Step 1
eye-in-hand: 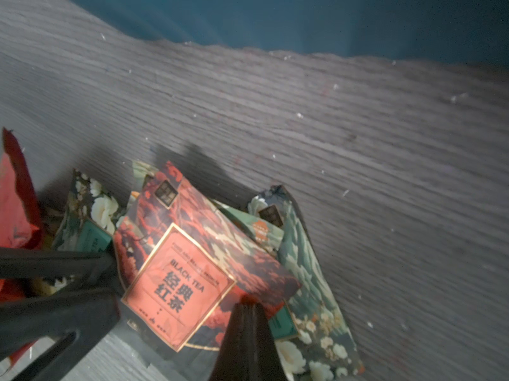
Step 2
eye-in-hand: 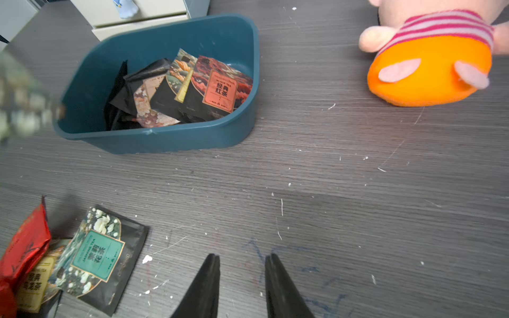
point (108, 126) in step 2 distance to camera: 9.4 in
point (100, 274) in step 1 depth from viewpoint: 4.1 in
